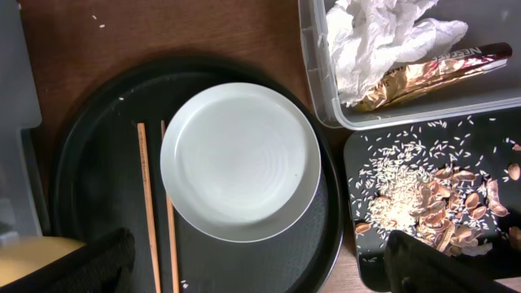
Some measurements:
Is the plate at x=240, y=159 at a distance of less than 30cm from the tips of the gripper fingers? Return a boolean. -> True
The black rectangular tray at x=485, y=137, left or right of the fingertips, and how much? -> Estimate: 27.3cm right.
What do the fingertips have to move, sideways, up/down and forward/back, to reach the napkin at x=383, y=37? -> Move the gripper 12.2cm right, 6.1cm up and 21.0cm forward.
Along the line the hand is pointing, how far ahead of the fingertips does the black rectangular tray at x=485, y=137 lie? -> 22.2cm ahead.
